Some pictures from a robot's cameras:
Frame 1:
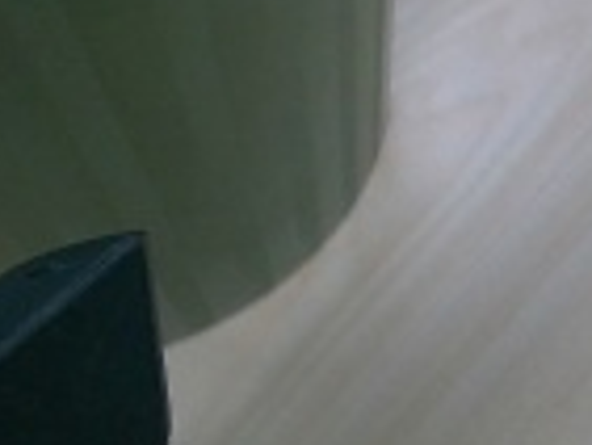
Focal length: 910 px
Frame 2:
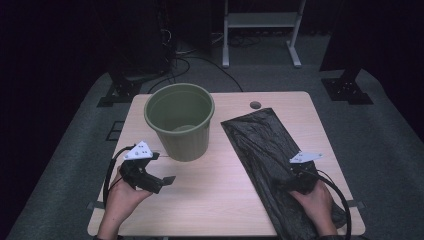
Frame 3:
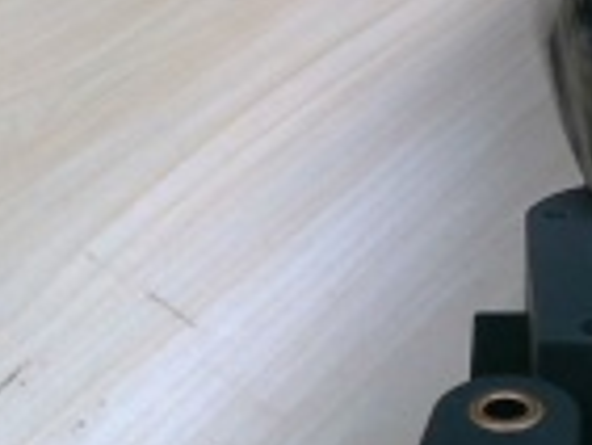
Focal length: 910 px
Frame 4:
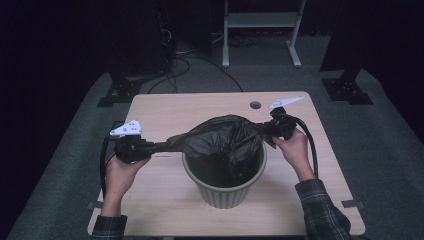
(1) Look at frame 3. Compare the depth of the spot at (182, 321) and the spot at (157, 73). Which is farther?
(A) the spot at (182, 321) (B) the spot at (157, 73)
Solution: B
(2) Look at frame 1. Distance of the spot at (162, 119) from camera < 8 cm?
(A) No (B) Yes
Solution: A
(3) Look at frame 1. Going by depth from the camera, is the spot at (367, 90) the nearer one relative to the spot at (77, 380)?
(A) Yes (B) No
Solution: B
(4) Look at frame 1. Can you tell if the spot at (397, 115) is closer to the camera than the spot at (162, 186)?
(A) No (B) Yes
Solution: A
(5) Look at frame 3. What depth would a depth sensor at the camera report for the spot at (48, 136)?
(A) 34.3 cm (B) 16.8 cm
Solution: A
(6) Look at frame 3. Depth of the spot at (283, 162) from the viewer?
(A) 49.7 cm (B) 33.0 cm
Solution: B
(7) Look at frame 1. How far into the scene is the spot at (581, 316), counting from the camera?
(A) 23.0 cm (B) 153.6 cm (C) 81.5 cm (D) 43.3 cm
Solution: A
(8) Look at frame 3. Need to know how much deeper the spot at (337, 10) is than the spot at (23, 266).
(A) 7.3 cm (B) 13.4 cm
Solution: A
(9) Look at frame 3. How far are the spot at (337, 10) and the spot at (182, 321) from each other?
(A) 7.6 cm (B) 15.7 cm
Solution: B
